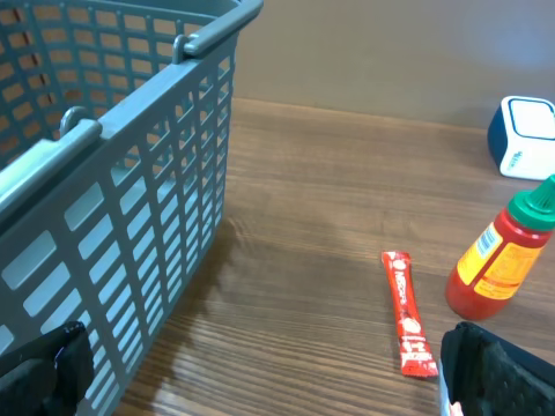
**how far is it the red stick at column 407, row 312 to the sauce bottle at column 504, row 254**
approximately 114 mm

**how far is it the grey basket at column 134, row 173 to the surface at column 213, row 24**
approximately 118 mm

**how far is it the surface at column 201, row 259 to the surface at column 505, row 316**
approximately 350 mm

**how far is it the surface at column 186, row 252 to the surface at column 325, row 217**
approximately 226 mm

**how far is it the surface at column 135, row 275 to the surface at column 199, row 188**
approximately 103 mm

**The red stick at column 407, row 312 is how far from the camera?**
approximately 405 mm

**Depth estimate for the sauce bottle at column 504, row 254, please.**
approximately 349 mm

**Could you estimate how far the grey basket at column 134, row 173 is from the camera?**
approximately 217 mm

